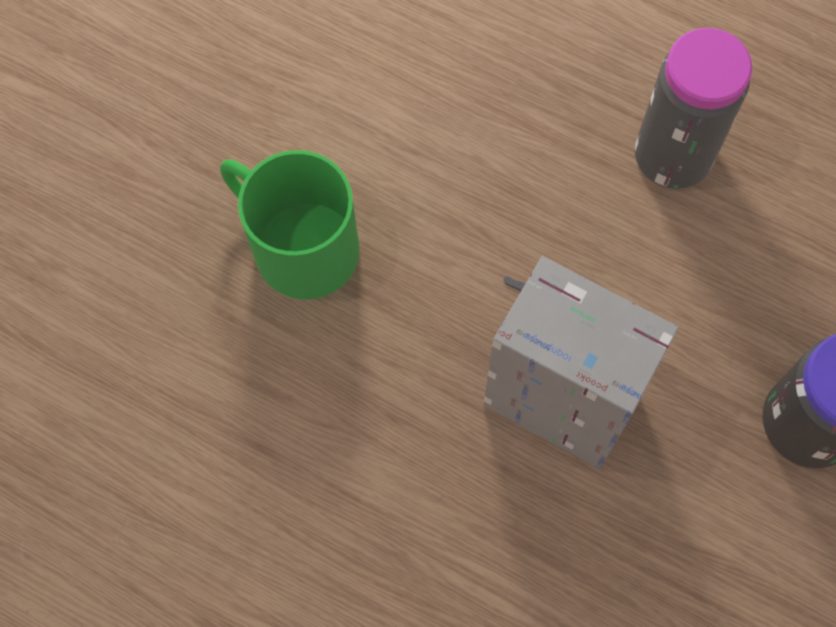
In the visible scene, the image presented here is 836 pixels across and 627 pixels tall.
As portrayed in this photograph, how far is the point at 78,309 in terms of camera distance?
3.309 feet

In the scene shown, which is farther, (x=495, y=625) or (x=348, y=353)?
(x=348, y=353)

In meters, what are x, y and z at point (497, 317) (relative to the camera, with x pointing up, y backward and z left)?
(-0.004, -1.003, -0.063)

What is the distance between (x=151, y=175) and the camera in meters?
1.046

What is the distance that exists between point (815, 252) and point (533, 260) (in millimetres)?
227

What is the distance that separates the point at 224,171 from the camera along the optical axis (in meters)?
0.969

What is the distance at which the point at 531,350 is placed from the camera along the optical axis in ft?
2.685

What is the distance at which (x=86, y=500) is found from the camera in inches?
37.74

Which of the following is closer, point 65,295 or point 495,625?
point 495,625

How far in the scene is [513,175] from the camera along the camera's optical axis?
1043 mm

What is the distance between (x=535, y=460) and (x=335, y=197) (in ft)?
0.843

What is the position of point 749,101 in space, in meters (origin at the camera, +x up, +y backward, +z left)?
(0.178, -1.063, -0.278)

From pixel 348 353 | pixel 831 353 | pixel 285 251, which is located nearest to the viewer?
pixel 831 353

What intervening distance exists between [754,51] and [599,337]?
39.0 cm

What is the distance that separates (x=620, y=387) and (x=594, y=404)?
0.086 feet

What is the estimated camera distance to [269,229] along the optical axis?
1.025 meters

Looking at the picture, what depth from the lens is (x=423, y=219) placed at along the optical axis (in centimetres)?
103.1
